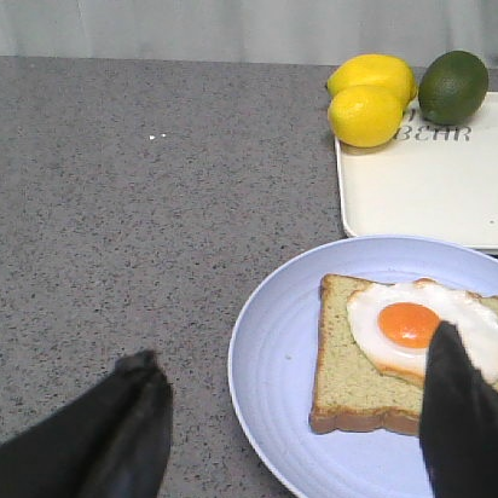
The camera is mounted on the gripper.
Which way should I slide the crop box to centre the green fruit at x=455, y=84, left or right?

right

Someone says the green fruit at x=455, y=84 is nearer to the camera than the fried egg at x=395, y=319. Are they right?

no

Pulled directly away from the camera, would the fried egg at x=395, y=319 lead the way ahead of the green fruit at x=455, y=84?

no

